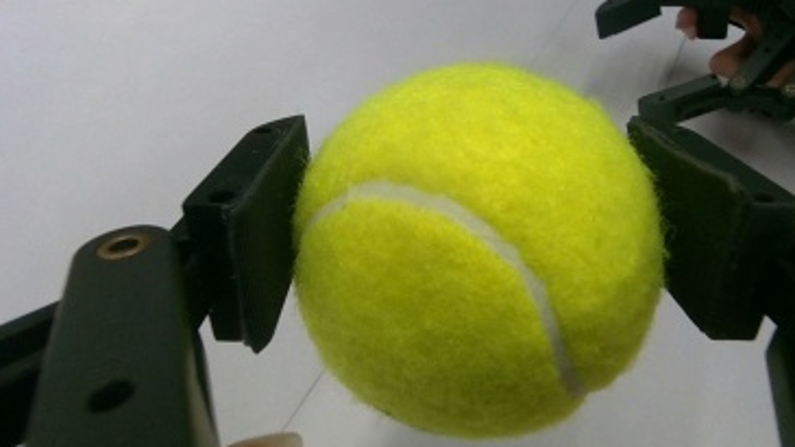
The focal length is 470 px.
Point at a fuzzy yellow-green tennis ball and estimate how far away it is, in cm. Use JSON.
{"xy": [478, 280], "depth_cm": 6.9}
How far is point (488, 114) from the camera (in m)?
0.076
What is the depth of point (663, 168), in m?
0.096
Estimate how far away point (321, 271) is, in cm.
8.0
